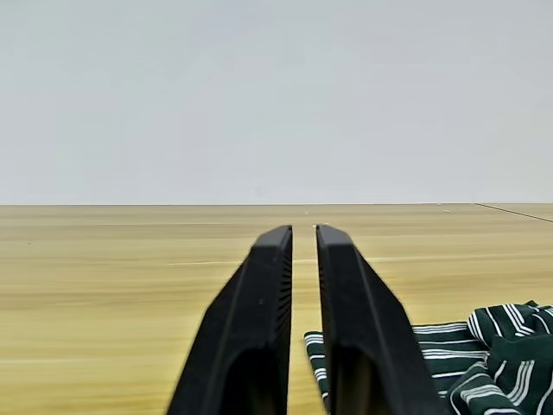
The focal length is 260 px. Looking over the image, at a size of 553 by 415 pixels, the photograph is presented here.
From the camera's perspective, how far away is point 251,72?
1.883 feet

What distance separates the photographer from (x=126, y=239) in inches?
17.80

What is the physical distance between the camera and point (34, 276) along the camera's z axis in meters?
0.34

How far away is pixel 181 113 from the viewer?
1.933 ft

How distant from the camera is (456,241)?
47.0cm

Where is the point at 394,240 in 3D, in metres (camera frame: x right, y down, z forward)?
(0.198, 0.035, 0.469)

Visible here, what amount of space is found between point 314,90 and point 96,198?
57.6cm

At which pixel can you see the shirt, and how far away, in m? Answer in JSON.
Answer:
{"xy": [467, 354], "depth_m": 0.210}

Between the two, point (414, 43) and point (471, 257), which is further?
point (414, 43)

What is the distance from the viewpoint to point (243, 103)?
0.59 meters

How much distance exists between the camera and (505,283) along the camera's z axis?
0.35m

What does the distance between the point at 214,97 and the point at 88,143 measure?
0.30 meters

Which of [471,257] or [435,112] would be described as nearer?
[471,257]

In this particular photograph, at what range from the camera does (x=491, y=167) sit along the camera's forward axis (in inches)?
26.53

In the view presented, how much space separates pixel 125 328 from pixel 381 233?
1.405 ft

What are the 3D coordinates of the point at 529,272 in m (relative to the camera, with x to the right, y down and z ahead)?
(0.354, 0.075, 0.375)

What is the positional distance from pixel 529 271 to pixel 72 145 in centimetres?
89.5
